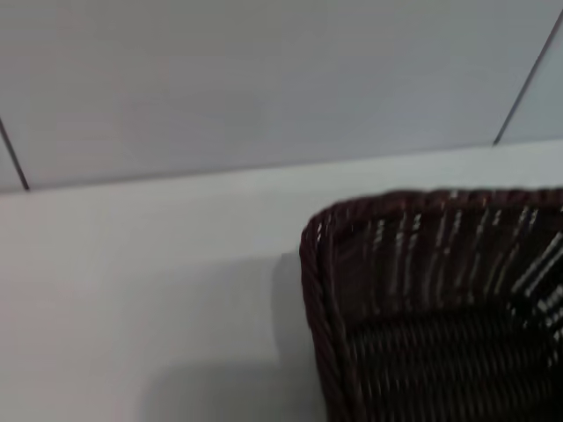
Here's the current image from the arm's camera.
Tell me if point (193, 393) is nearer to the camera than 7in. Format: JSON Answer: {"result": false}
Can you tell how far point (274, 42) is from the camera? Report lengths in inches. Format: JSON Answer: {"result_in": 15.8}
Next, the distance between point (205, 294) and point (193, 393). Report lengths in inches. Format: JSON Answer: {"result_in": 3.2}
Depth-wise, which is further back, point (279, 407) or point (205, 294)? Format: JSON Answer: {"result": "point (205, 294)"}
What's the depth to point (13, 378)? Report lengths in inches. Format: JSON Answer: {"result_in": 14.6}
